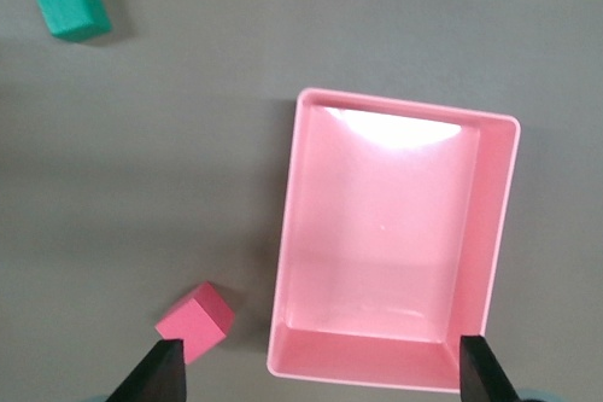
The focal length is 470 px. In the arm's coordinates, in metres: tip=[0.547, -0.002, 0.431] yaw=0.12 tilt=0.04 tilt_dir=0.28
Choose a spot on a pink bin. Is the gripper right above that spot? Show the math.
Pink bin: at (397, 191)
Where the gripper would land: (330, 184)
Error right in the image ≈ 0.086 m
Error up in the image ≈ -0.011 m
Image right, in the arm's axes = (cos(yaw), sin(yaw)) = (cos(0.12), sin(0.12)) = (0.993, 0.120)
Image up, in the arm's axes = (-sin(yaw), cos(yaw)) = (-0.120, 0.993)
Move = error right × image right + error up × image up = 0.086 × (0.993, 0.120) + (-0.011) × (-0.120, 0.993) = (0.087, -0.001) m
New position = tip + move = (0.547, -0.002) + (0.087, -0.001) = (0.634, -0.003) m
Distance to move = √(0.087² + (-0.001)²) = 0.087 m
Lined up (within 0.02 m)? 0.087 ≥ 0.02, so no
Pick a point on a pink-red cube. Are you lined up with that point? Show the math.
Pink-red cube: at (199, 320)
Where the gripper would land: (330, 184)
Error right in the image ≈ -0.156 m
Error up in the image ≈ -0.151 m
Image right, in the arm's axes = (cos(yaw), sin(yaw)) = (cos(0.12), sin(0.12)) = (0.993, 0.120)
Image up, in the arm's axes = (-sin(yaw), cos(yaw)) = (-0.120, 0.993)
Move = error right × image right + error up × image up = -0.156 × (0.993, 0.120) + (-0.151) × (-0.120, 0.993) = (-0.137, -0.169) m
New position = tip + move = (0.547, -0.002) + (-0.137, -0.169) = (0.410, -0.171) m
Distance to move = √((-0.137)² + (-0.169)²) = 0.218 m
Lined up (within 0.02 m)? 0.218 ≥ 0.02, so no
